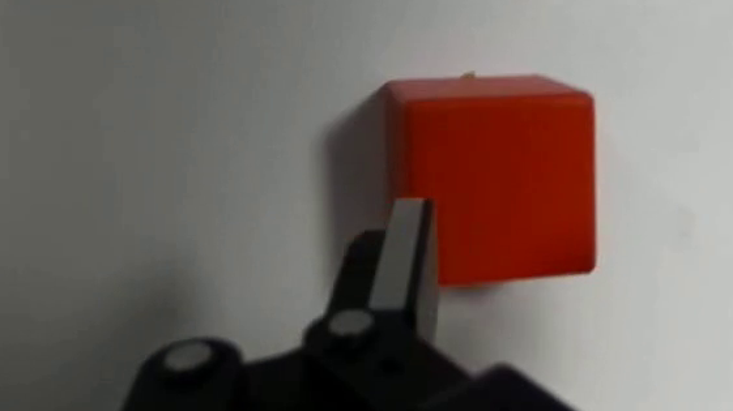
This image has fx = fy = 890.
Tell me which of the spot at <519, 358> and the orange block at <504, 172> sits nearer to the lens. -> orange block at <504, 172>
Tell me which of the spot at <434, 119> and the spot at <156, 341> sits nearer to the lens. -> spot at <434, 119>
How far back from the lens is the spot at <716, 393>? (in cm) Just the number. -> 30.0
how far away is the spot at <716, 393> from the orange block at <504, 172>
(in cm) Just the number. -> 13.5
distance from camera to the spot at <535, 363>? (in cm) Just the number. -> 29.3
Find the depth of the spot at <656, 256>. (in cm) Just the number. -> 28.8
How far off is the spot at <664, 219> from whoever took this picture? (in cm) Just the number. -> 28.6
The spot at <434, 119> and the spot at <656, 256>: distance? (in cm) Just the number. -> 11.1
